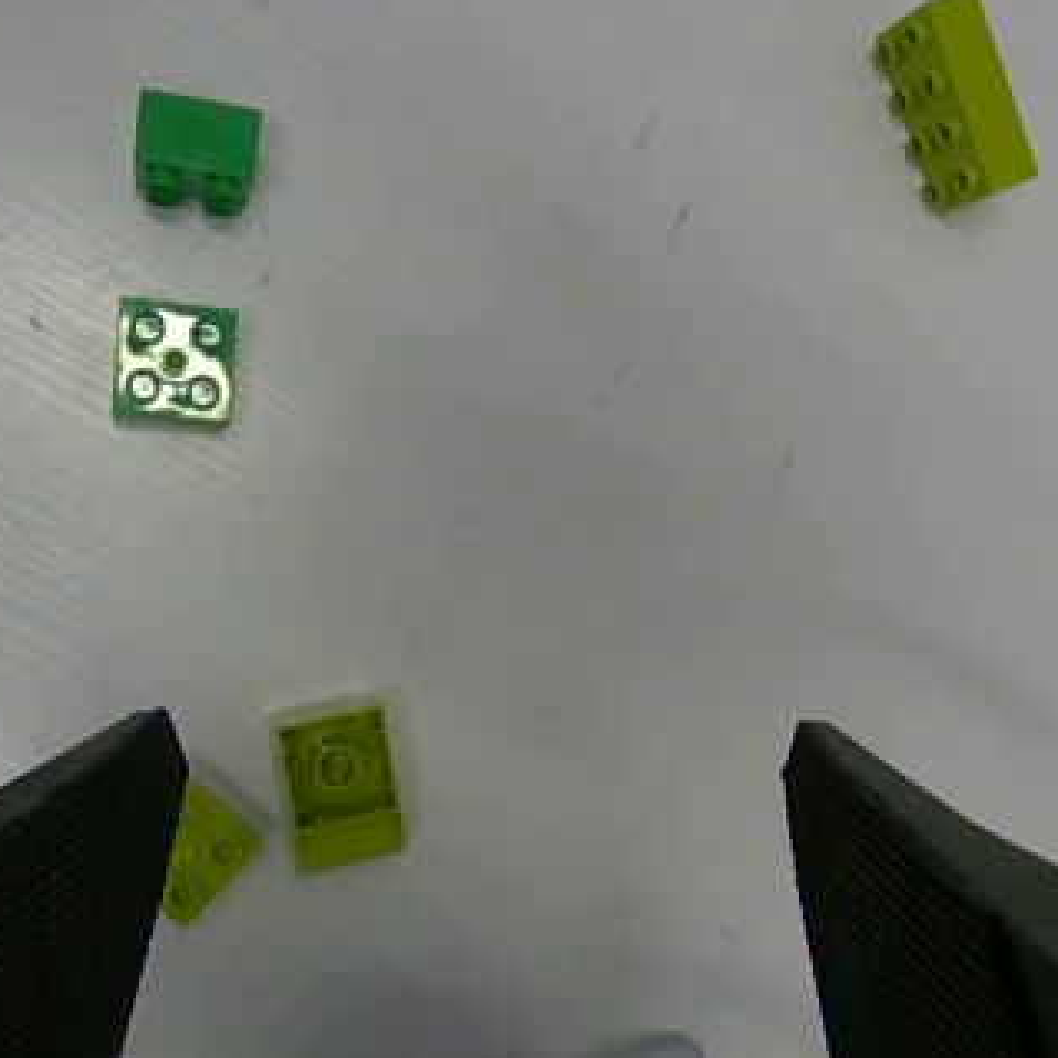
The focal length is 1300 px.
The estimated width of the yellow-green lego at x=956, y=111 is 3.3 centimetres.
